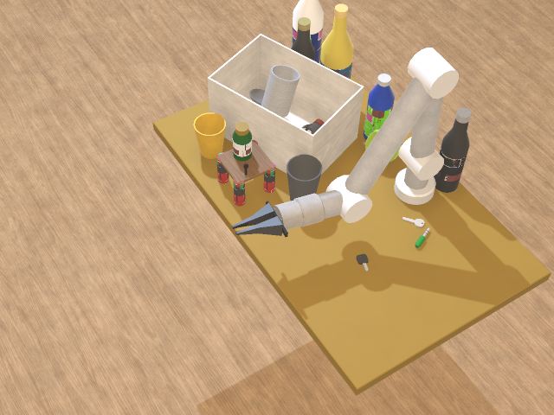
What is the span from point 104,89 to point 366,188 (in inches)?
72.73

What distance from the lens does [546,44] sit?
11.735 ft

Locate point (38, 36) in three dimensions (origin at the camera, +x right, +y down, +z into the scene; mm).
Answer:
(-987, -708, 3544)

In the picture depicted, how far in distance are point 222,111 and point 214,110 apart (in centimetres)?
3.0

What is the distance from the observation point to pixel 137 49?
350.6 cm

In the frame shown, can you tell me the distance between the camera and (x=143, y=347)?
264.0cm

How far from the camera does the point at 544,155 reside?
3.181m

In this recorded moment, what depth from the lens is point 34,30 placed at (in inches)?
140.46

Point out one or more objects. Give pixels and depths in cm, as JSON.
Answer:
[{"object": "cup", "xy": [209, 134], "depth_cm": 205.2}]

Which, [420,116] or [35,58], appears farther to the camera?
[35,58]

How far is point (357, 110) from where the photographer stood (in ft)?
6.564

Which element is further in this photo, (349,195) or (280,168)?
(280,168)

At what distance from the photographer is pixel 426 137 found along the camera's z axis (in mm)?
1808

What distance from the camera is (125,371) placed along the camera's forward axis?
2.588 m

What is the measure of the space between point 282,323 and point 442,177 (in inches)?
36.89

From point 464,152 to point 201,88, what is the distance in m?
1.678

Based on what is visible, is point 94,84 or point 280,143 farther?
point 94,84

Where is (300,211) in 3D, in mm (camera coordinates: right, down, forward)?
(49, 8, 1749)
